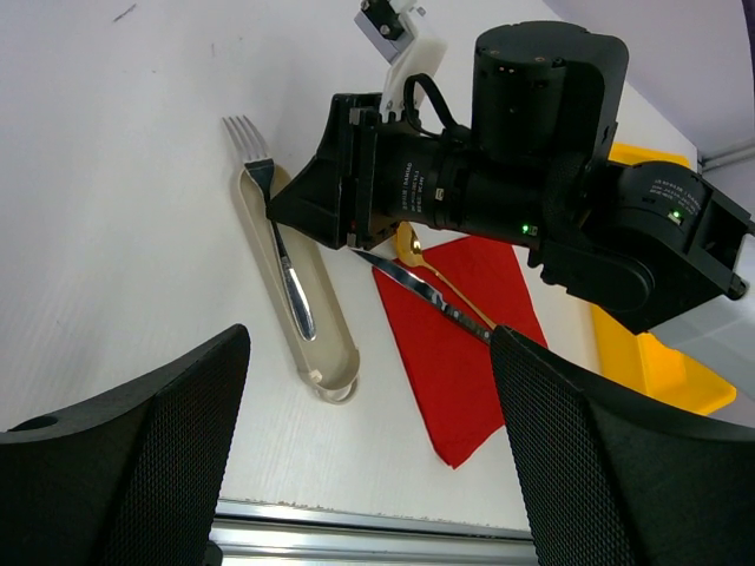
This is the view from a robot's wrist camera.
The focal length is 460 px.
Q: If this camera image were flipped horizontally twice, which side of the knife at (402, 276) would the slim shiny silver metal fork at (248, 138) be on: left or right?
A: left
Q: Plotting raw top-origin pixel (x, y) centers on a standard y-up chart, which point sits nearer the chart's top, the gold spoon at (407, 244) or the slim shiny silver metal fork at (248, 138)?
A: the gold spoon
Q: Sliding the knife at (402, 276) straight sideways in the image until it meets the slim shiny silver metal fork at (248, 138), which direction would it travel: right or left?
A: left
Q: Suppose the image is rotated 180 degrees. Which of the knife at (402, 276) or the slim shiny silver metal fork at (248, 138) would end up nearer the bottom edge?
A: the slim shiny silver metal fork
